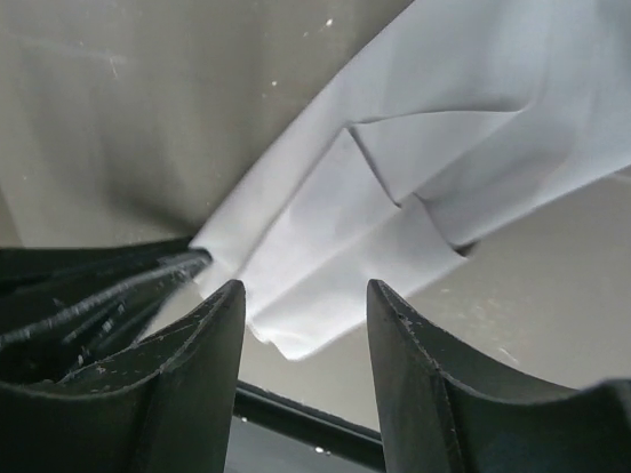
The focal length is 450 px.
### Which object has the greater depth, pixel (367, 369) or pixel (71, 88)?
pixel (367, 369)

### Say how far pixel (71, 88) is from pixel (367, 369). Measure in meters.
about 0.189 meters

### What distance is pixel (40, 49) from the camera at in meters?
about 0.181 meters

